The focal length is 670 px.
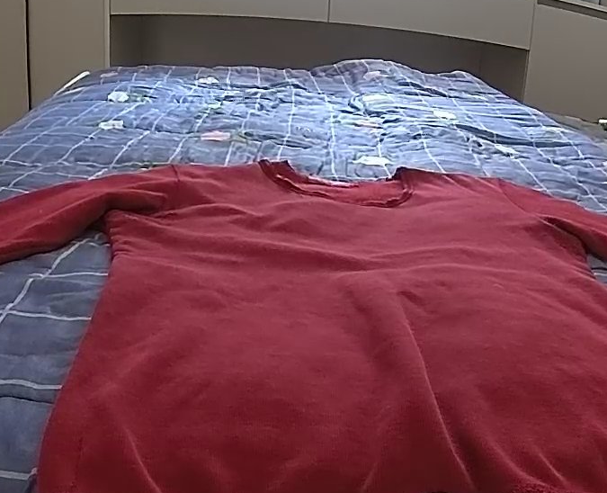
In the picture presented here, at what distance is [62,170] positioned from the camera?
0.72m

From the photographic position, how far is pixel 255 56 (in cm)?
223.2

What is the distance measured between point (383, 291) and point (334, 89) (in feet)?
3.55

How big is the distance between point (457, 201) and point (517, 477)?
42.9 cm

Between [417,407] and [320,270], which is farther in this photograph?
[320,270]

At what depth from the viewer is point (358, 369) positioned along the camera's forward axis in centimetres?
36.0

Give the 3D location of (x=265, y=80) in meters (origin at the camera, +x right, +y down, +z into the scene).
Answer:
(-0.077, -0.373, 1.465)

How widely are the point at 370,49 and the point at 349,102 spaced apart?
0.96m

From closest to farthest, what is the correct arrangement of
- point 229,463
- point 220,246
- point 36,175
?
point 229,463
point 220,246
point 36,175

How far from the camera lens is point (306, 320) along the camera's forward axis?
41.8 cm

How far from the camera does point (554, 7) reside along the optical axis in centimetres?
202.5

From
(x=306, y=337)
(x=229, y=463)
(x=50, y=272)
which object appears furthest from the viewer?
(x=50, y=272)

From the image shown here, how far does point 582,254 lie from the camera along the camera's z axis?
57.8 centimetres

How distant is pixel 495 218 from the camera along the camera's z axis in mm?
627

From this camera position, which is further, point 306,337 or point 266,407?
point 306,337

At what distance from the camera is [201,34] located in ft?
7.30

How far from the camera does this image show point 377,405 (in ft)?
1.07

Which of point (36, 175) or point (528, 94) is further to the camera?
point (528, 94)

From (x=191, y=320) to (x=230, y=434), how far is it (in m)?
0.11

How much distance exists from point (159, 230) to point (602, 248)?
0.40 m

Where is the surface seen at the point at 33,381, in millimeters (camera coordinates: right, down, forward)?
(-144, 71, 332)

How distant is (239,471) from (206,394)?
0.176ft

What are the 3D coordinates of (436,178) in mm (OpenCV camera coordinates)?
(152, -79, 747)
